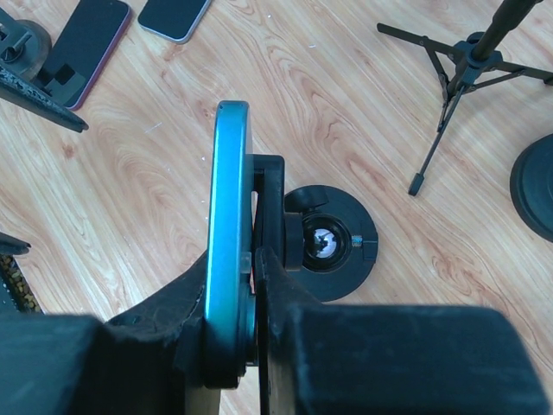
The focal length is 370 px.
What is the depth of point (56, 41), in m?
0.451
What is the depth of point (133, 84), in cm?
43.4
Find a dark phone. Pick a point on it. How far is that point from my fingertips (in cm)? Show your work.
Where the fingertips would meet: at (242, 250), depth ~ 14.9 cm
Dark phone: at (170, 17), depth ~ 43.6 cm
Forward = object depth - fingertip depth = 43.6 - 14.9 = 28.7 cm
Right of the fingertips ~ -9.7 cm
Down from the fingertips ~ -24.0 cm
Total distance = sqrt(forward**2 + right**2 + down**2) = sqrt(28.7**2 + (-9.7)**2 + (-24.0)**2) = 38.6 cm
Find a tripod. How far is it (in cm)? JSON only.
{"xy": [475, 56], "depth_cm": 30.6}
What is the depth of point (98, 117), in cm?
43.2
